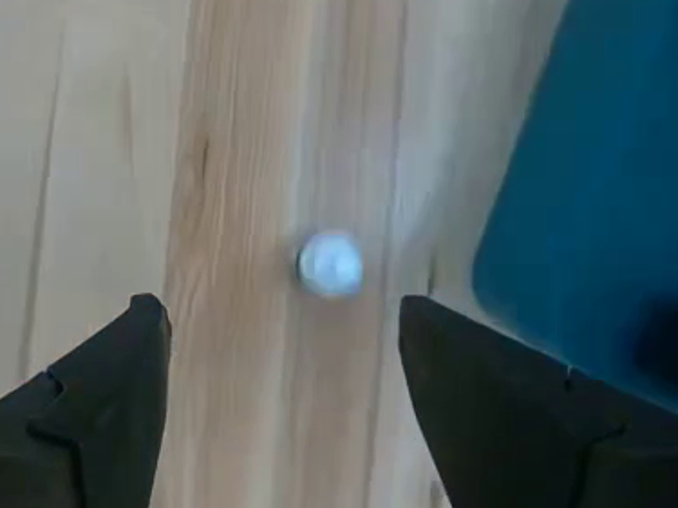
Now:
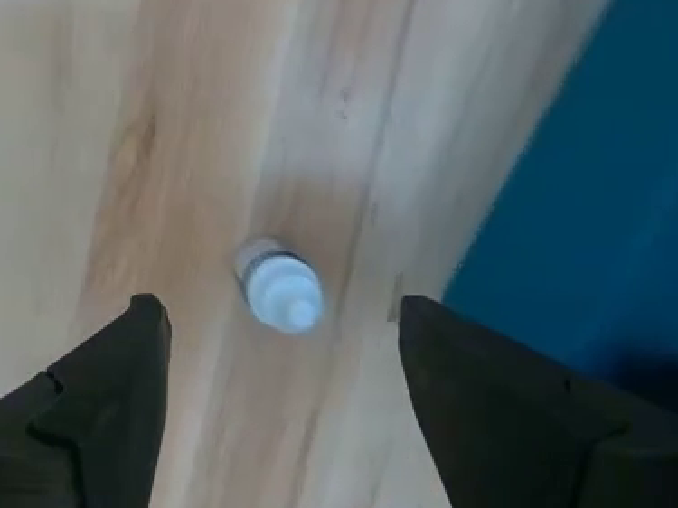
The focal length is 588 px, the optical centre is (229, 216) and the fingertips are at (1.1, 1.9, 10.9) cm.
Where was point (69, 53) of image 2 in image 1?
[133, 106]
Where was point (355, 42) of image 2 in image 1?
[362, 74]
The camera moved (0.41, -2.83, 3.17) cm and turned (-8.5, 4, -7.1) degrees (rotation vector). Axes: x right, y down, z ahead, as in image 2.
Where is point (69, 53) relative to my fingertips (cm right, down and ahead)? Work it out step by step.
In image 1: (133, 106)
Lens distortion: small
Without the rotation = (133, 106) rotated by (8.5, -4, 7.1) degrees = (106, -4)
Parallax in y = -4 - 53 = -57 px
Pixels from centre = -4 - 216 = -220 px
Depth = (focal length * move down - pixels from centre * move ahead) / parallax = (588 * (-2.83) - (-220) * 3.17) / (-57) = (-1664.04 - (-697.4)) / (-57) = -966.64 / (-57) = 17.0 cm
Right of the camera = (x - centre x) * depth / focal length = (69 - 229) * 17.0 / 588 = -4.6 cm
Down from the camera = (y - centre y) * depth / focal length = (53 - 216) * 17.0 / 588 = -4.7 cm
Offset = (right, down, depth) - fingertips = (-4.6, -4.7, 17.0) - (1.1, 1.9, 10.9) = (-5.7, -6.6, 6.1) cm
Between the fingers? no
